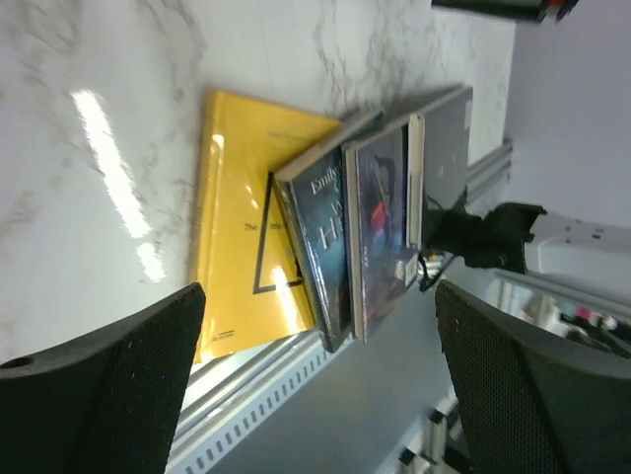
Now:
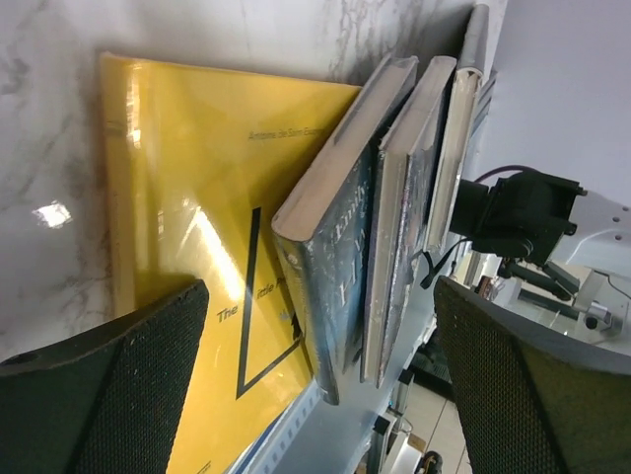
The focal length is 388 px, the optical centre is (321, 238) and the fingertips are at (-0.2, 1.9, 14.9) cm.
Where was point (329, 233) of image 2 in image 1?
[306, 187]
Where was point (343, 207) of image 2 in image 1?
[317, 175]
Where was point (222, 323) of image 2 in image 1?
[246, 232]
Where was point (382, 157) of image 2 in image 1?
[344, 154]
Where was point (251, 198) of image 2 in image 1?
[268, 167]
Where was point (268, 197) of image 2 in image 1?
[278, 169]
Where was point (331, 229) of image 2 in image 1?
[307, 184]
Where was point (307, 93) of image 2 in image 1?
[302, 118]
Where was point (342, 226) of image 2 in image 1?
[317, 186]
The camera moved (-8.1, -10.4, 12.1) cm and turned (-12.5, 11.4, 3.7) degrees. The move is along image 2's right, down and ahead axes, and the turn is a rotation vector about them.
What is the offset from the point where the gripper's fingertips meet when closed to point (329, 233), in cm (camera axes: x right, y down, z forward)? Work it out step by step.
In image 1: (306, 187)
Lens distortion: small
Without the rotation = (306, 187) rotated by (12.5, -11.4, -3.7) degrees = (217, 98)
Parallax in y = 98 - 233 = -135 px
Pixels from centre = 98 - 238 = -140 px
Depth = (focal length × move down - pixels from centre × move ahead) / parallax = (388 × (-10.4) - (-140) × 12.1) / (-135) = (-4035.2 - (-1694)) / (-135) = -2341.2 / (-135) = 17.3 cm
Right of the camera = (x - centre x) × depth / focal length = (329 - 321) × 17.3 / 388 = 0.4 cm
Down from the camera = (y - centre y) × depth / focal length = (233 - 238) × 17.3 / 388 = -0.2 cm
From the fingertips = (right, down, depth) - fingertips = (0.4, -0.2, 17.3) - (-0.2, 1.9, 14.9) = (0.6, -2.1, 2.4) cm
Would the fingertips close on that exact spot? no
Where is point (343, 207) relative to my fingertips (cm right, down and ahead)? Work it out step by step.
In image 1: (317, 175)
Lens distortion: small
Without the rotation = (317, 175) rotated by (12.5, -11.4, -3.7) degrees = (228, 84)
Parallax in y = 84 - 207 = -123 px
Pixels from centre = 84 - 238 = -154 px
Depth = (focal length × move down - pixels from centre × move ahead) / parallax = (388 × (-10.4) - (-154) × 12.1) / (-123) = (-4035.2 - (-1863.4)) / (-123) = -2171.8 / (-123) = 17.7 cm
Right of the camera = (x - centre x) × depth / focal length = (343 - 321) × 17.7 / 388 = 1.0 cm
Down from the camera = (y - centre y) × depth / focal length = (207 - 238) × 17.7 / 388 = -1.4 cm
From the fingertips = (right, down, depth) - fingertips = (1.0, -1.4, 17.7) - (-0.2, 1.9, 14.9) = (1.2, -3.3, 2.8) cm
Would the fingertips close on that exact spot? no
